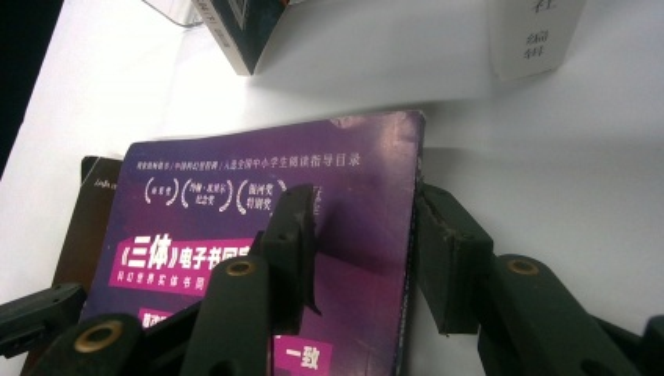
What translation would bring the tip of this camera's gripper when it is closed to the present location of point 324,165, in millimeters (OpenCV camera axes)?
(-11, -15, 5)

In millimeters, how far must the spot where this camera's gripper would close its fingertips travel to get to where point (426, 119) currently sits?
39

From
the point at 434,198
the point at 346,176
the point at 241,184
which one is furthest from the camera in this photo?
the point at 241,184

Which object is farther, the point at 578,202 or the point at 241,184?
the point at 241,184

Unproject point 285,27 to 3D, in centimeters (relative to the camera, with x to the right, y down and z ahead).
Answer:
(-2.3, -8.0, 16.9)

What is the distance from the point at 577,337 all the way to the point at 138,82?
280 mm

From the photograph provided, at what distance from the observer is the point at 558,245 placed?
0.299ft

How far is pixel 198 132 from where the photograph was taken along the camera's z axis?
190 millimetres

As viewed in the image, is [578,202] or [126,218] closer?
[578,202]

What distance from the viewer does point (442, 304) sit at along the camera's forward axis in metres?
0.07

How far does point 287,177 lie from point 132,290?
0.366 feet

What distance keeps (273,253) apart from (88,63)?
13.42 inches

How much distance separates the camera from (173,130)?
0.670 feet

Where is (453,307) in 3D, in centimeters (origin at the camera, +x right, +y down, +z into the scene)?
(2.6, 2.5, 7.1)

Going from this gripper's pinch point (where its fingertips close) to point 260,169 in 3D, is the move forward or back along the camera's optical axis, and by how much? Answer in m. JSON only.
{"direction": "forward", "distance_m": 0.032}

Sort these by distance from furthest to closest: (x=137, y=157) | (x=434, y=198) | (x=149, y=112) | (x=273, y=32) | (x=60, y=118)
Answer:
(x=60, y=118) > (x=149, y=112) > (x=137, y=157) > (x=273, y=32) > (x=434, y=198)

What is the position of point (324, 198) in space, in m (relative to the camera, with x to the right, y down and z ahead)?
(-0.002, 0.003, 0.113)

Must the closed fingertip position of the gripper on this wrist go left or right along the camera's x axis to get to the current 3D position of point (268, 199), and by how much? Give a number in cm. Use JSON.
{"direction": "left", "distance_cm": 3.4}

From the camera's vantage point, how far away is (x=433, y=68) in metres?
0.12

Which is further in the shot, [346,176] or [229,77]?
[229,77]

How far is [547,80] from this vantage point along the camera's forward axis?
10.1 cm

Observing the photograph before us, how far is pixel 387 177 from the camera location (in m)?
0.10

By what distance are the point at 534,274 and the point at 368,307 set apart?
44 millimetres

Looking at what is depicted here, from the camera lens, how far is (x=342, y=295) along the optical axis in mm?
99

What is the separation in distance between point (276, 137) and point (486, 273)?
0.10 m

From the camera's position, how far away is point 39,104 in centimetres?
35.7

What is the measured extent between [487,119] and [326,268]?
6.9 cm
